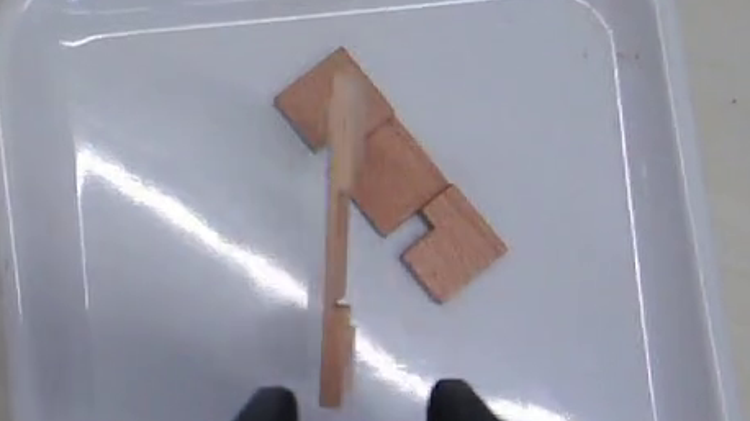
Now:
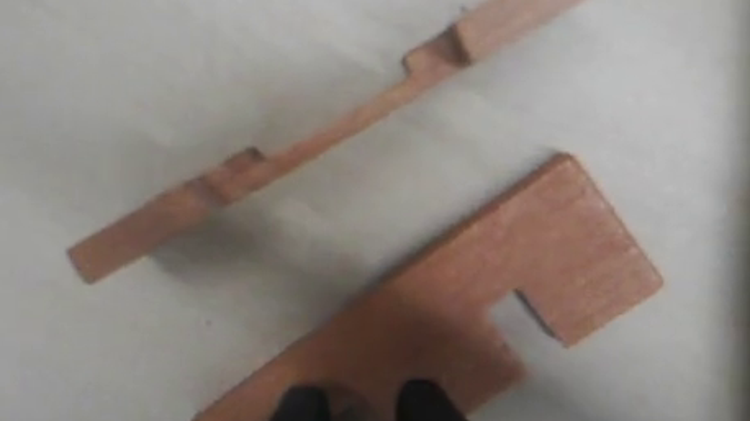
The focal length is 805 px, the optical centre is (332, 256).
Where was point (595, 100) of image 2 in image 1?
out of view
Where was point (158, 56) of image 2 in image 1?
out of view
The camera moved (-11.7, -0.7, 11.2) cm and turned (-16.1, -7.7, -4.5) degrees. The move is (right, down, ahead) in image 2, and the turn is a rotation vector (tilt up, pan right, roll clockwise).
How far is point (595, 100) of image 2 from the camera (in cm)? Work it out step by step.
Same point in image 1: out of view, so can't triangulate
Depth ≈ 12.1 cm
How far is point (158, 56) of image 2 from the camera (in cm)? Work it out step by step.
Same point in image 1: out of view, so can't triangulate
Depth ≈ 12.2 cm
